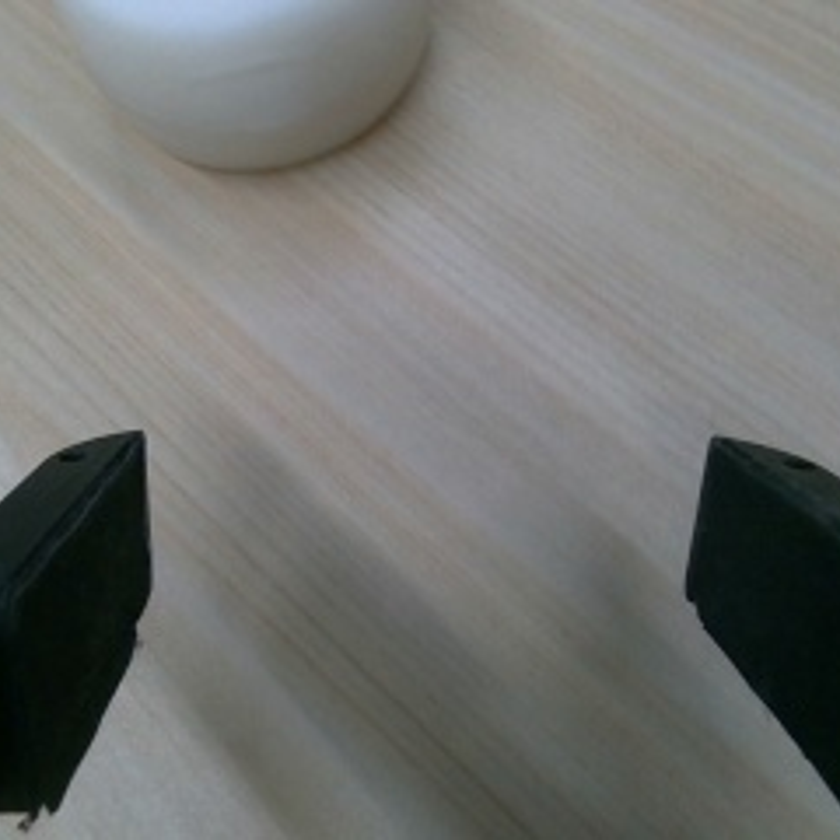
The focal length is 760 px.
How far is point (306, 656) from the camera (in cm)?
12.0
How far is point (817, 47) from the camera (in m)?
0.141
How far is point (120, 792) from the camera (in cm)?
11.8
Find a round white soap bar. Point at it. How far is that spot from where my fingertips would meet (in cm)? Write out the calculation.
Where the fingertips would meet: pixel (405, 463), depth ≈ 11.2 cm
Round white soap bar: pixel (250, 78), depth ≈ 11.5 cm
Forward = object depth - fingertip depth = 11.5 - 11.2 = 0.3 cm
Right of the fingertips ≈ -2.3 cm
Down from the fingertips ≈ -5.8 cm
Total distance = √(forward² + right² + down²) = √(0.3² + (-2.3)² + (-5.8)²) = 6.2 cm
